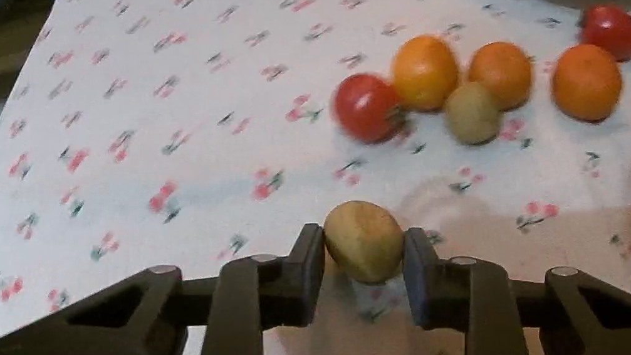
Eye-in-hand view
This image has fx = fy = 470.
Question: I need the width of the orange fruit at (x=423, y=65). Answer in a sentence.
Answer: The physical width of the orange fruit at (x=423, y=65) comes out to 30 mm.

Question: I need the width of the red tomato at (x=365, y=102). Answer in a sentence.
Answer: The physical width of the red tomato at (x=365, y=102) comes out to 27 mm.

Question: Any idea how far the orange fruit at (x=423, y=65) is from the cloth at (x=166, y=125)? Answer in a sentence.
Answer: Measured point to point, the orange fruit at (x=423, y=65) and the cloth at (x=166, y=125) are 125 mm apart.

